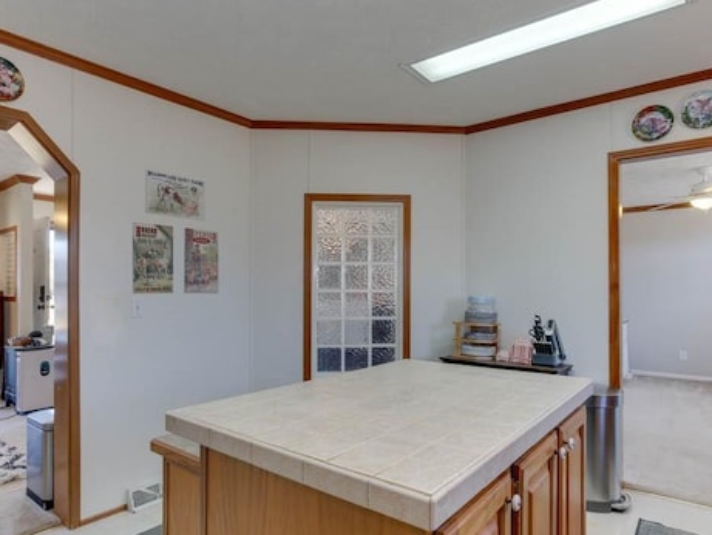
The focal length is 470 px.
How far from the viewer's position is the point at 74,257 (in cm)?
254

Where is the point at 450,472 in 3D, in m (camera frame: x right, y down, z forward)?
(0.19, 0.41, 0.94)

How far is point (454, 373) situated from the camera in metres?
2.06

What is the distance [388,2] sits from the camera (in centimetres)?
215

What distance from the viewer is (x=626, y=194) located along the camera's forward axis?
6018 millimetres

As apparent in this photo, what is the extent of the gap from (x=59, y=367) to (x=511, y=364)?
9.21ft

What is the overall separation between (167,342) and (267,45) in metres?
1.89

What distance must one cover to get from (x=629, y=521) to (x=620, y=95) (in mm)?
2576

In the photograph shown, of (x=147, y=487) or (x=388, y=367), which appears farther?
(x=147, y=487)

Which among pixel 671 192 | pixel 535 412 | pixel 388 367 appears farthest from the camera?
pixel 671 192

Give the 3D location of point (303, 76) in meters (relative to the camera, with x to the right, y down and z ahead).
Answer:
(-0.32, -1.13, 2.87)

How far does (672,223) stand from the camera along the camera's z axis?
699cm

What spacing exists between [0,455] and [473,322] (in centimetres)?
378

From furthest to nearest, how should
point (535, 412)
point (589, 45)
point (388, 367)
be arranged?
point (589, 45)
point (388, 367)
point (535, 412)

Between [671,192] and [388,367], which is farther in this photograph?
[671,192]

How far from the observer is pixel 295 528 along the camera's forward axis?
3.54ft

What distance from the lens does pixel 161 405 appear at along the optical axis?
9.73 feet

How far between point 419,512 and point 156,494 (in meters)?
2.60

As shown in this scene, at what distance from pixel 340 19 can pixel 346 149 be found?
1.45 meters

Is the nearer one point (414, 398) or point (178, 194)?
point (414, 398)

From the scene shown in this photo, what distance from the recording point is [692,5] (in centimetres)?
223

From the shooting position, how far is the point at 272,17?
7.36ft

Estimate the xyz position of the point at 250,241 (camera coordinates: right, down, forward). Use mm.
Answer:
(-817, -191, 3634)
